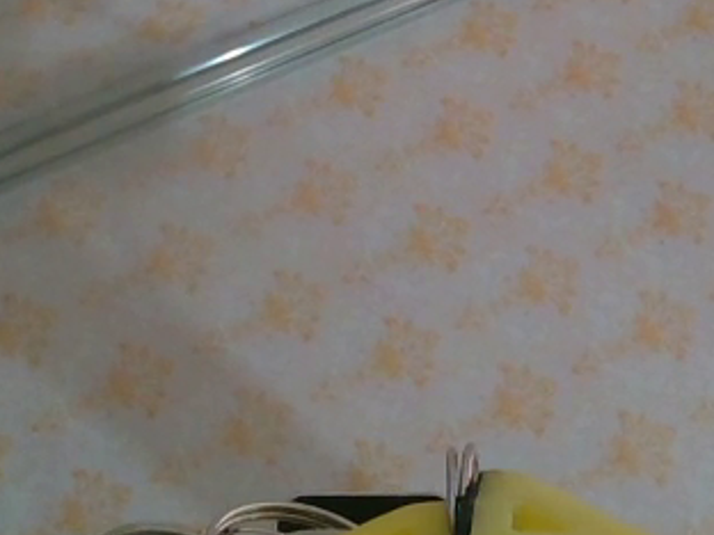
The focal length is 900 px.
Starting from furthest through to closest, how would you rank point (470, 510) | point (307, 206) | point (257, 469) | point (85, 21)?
point (307, 206) > point (257, 469) > point (85, 21) > point (470, 510)

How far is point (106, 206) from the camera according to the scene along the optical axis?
0.715m

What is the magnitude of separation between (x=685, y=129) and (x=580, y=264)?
149 mm

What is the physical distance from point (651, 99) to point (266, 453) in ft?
1.363

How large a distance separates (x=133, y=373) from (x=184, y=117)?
204 mm

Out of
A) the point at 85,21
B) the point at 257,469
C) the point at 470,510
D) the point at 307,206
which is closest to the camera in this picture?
the point at 470,510

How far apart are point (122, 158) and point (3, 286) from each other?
129mm

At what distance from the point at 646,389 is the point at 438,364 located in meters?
0.158

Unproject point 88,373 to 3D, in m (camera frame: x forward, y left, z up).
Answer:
(0.685, 0.193, -0.076)

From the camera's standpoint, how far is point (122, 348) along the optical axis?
0.689 m

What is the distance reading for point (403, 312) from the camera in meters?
0.690

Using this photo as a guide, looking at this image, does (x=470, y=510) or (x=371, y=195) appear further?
(x=371, y=195)

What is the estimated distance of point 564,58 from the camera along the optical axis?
73.5 centimetres

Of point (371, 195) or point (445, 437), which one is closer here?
point (445, 437)

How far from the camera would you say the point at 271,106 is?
73.1 centimetres

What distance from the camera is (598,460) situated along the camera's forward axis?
658 mm

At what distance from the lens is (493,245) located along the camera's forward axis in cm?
70.0

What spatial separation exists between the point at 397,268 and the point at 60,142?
273 millimetres

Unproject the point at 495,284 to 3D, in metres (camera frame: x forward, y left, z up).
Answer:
(0.693, -0.108, -0.013)

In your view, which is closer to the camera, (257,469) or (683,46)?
(257,469)

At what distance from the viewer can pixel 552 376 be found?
2.210ft

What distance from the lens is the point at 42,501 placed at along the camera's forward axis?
26.16 inches

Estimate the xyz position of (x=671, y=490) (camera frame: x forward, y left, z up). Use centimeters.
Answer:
(65.0, -23.0, -16.3)
